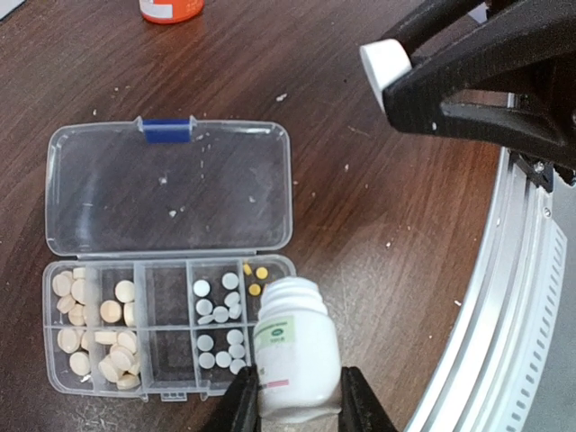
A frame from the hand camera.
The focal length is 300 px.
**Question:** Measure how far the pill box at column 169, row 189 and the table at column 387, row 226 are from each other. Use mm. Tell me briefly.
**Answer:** roughly 131 millimeters

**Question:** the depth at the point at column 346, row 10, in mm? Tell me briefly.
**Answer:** Around 242 millimeters.

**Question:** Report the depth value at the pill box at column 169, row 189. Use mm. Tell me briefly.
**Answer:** Estimated at 156 millimeters.

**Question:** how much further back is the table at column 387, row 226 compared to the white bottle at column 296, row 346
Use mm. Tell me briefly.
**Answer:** Around 98 millimeters, I think.

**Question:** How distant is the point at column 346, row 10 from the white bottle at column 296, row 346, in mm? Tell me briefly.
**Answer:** Straight line: 294 millimeters.

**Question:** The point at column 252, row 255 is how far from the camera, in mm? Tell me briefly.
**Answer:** The camera is 153 millimeters from the point at column 252, row 255.

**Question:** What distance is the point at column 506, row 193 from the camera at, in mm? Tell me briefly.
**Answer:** It's about 226 millimeters away.

